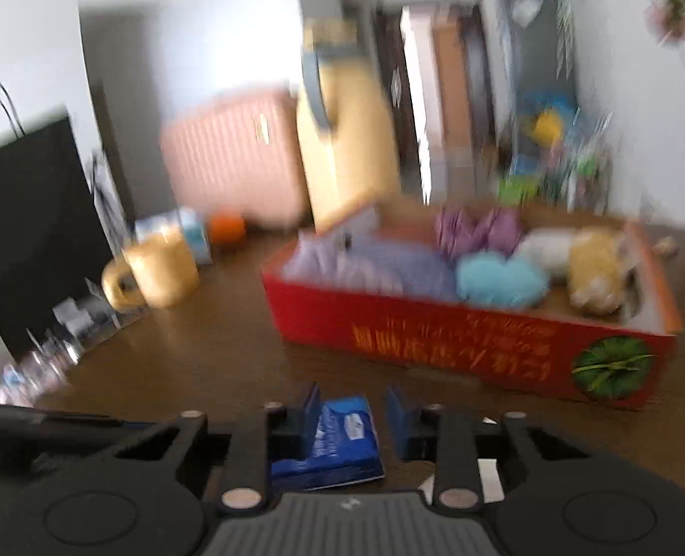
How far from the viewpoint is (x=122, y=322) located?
44.5 cm

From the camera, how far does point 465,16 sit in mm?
3455

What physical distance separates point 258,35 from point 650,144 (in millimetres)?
2766

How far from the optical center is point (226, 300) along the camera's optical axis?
1.466 ft

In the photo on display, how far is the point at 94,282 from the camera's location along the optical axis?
1.723 feet

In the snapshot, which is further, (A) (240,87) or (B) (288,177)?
(A) (240,87)

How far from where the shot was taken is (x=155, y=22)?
8.849 ft

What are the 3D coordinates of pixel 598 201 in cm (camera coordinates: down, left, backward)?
(-44.2, -138.8, -163.8)

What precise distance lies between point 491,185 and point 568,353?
134.65 inches

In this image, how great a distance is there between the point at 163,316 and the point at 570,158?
207.7 centimetres

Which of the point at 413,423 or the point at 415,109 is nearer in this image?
the point at 413,423

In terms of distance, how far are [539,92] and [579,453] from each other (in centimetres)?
305.7

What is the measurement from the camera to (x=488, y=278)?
32.7cm

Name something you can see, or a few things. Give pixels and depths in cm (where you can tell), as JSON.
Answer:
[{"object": "open doorway", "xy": [416, 94], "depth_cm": 426.3}, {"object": "pink ribbed suitcase", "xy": [237, 158], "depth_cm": 58.9}, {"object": "tall grey fridge", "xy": [536, 34], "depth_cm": 206.4}, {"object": "large cream-yellow thermos jug", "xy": [346, 143], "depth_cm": 46.6}, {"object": "black paper bag", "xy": [23, 223]}]

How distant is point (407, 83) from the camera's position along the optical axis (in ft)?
13.353

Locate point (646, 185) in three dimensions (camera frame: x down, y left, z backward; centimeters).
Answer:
(-38.5, -116.4, -103.5)

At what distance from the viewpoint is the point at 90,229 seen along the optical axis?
51.0cm
